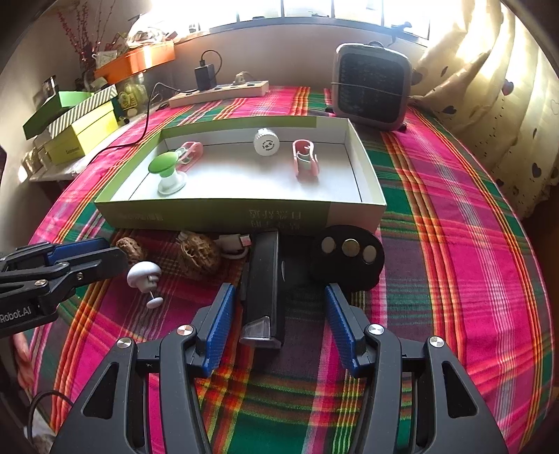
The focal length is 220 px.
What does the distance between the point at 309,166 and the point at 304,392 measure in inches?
7.02

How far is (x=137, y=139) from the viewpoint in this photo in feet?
1.02

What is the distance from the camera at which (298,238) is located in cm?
15.3

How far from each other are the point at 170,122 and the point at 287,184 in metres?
0.33

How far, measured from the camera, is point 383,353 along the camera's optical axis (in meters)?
0.06

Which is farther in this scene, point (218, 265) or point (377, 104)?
point (377, 104)

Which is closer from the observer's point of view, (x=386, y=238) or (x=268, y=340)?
(x=268, y=340)

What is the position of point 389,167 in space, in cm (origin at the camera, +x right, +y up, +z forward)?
(12.5, 7.6, 21.1)

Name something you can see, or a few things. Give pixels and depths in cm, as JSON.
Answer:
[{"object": "white mushroom pin", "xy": [143, 276], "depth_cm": 11.5}, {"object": "shallow green-sided box", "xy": [224, 213], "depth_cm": 13.8}, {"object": "grey heater", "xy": [370, 87], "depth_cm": 22.8}, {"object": "black rectangular bar", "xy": [264, 283], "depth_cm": 10.7}]

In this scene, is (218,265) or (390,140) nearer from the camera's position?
(218,265)

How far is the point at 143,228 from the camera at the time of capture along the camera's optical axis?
0.16 m

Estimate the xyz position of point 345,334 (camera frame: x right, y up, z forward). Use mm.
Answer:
(27, -41, 78)

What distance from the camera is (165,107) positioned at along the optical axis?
45.9 centimetres

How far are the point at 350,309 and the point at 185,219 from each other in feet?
0.40

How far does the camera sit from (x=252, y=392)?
0.09m

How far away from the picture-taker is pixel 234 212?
13.7cm

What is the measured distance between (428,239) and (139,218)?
0.24 meters

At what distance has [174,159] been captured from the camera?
0.18m
